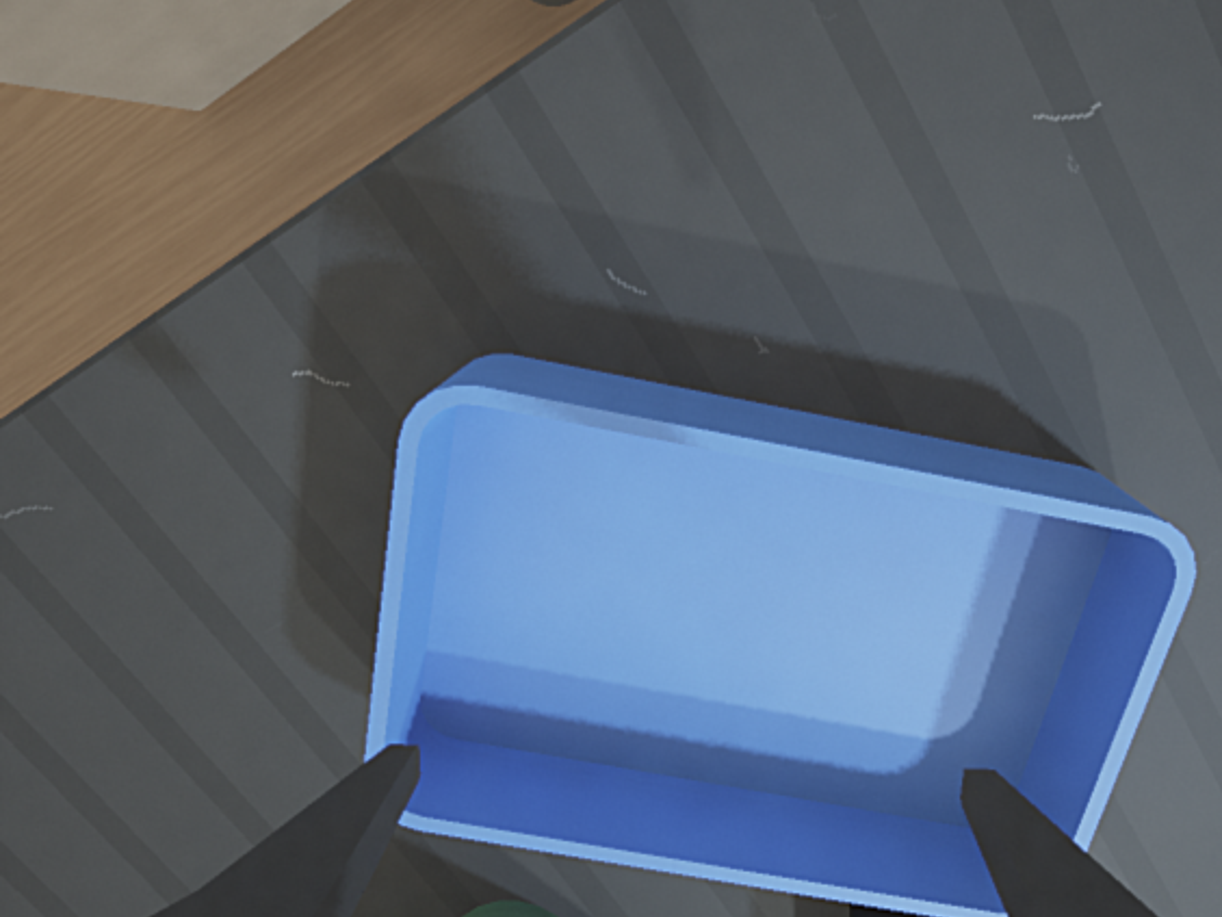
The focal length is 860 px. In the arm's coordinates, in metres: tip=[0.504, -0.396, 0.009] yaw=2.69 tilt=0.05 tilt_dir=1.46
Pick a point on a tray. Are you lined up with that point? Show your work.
Tray: pixel (755, 634)
Going straight down, the gripper lands at: (692, 577)
Offset right in the picture ≈ 0.014 m
Offset up in the picture ≈ -0.013 m
Picture right, in the arm's axes = (cos(yaw), sin(yaw)) = (cos(2.69), sin(2.69)) = (-0.900, 0.436)
Picture up, in the arm's axes = (-sin(yaw), cos(yaw)) = (-0.436, -0.900)
Move = offset right × picture right + offset up × picture up = 0.014 × (-0.900, 0.436) + (-0.013) × (-0.436, -0.900) = (-0.007, 0.018) m
Goal = tip + move = (0.504, -0.396) + (-0.007, 0.018) = (0.497, -0.378) m
Distance to move = √((-0.007)² + 0.018²) = 0.019 m
Lined up (within 0.02 m)? 0.019 < 0.02, so yes
